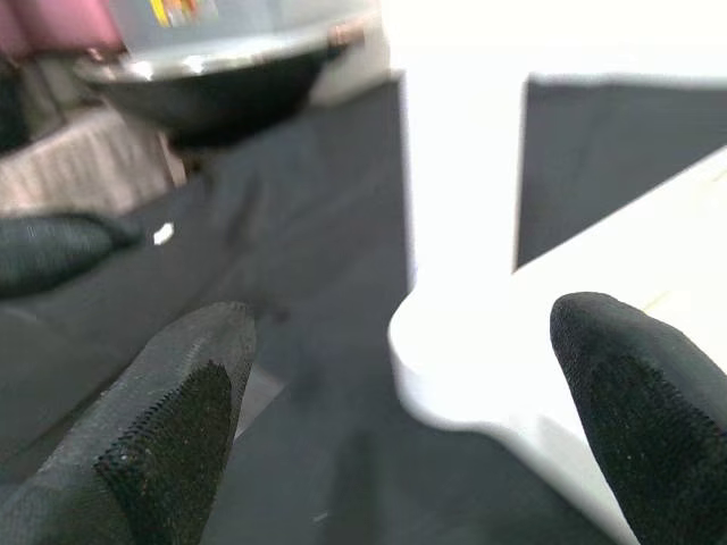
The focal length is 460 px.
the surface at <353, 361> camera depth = 23.0 cm
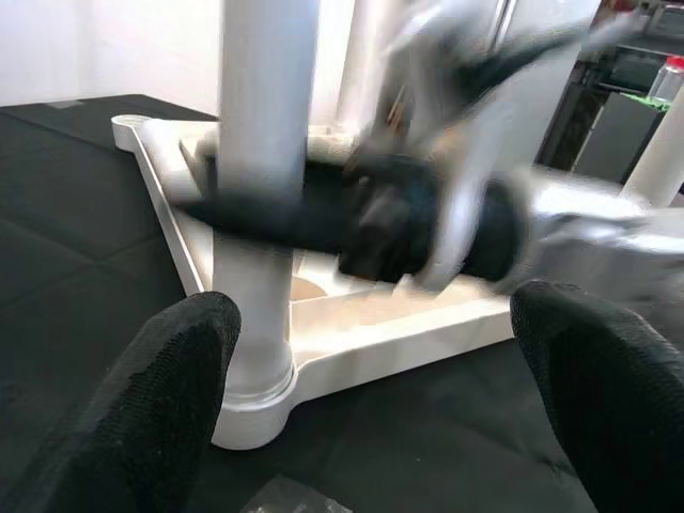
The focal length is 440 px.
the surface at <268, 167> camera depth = 16.6 cm
